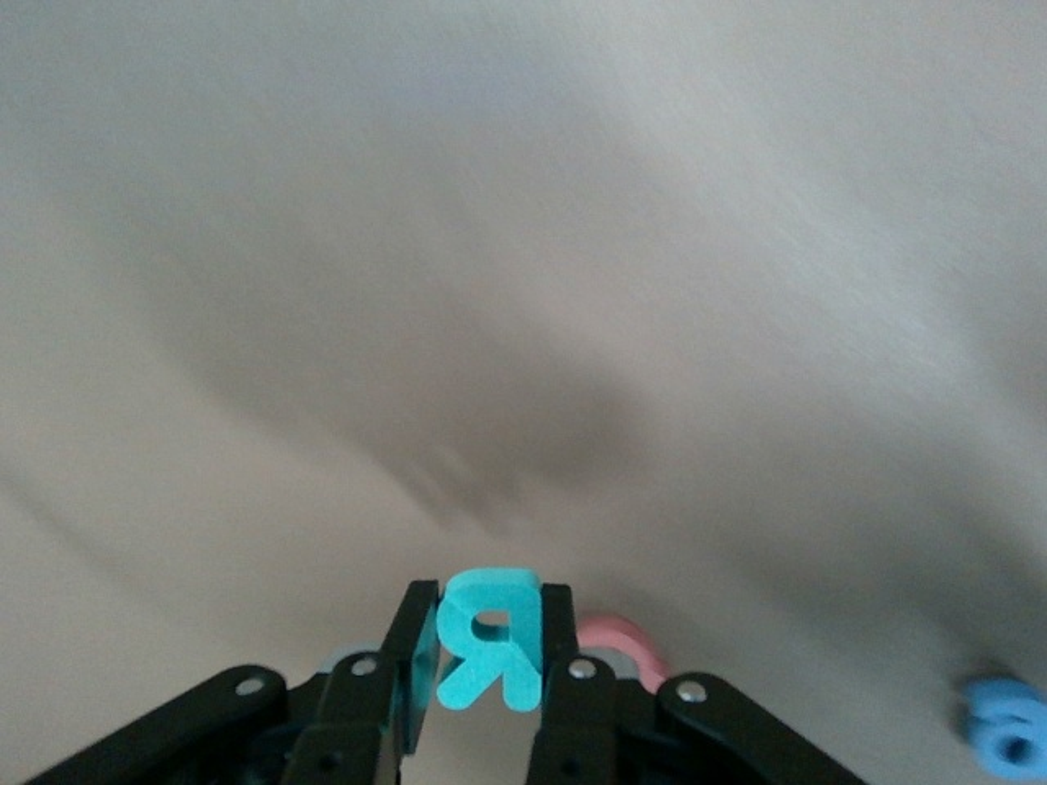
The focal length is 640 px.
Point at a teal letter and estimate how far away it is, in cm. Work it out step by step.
Pixel: (488, 653)
Opposite edges: (489, 568), (489, 687)
Span in pixels = 687 − 568 = 119 px
Actual span ≈ 2.8 cm
Distance from the camera = focal length × actual span / span in pixels = 640 × 2.8 / 119 = 15.1 cm
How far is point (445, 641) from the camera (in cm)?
14.5
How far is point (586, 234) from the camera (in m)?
0.19
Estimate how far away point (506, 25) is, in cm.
17.4
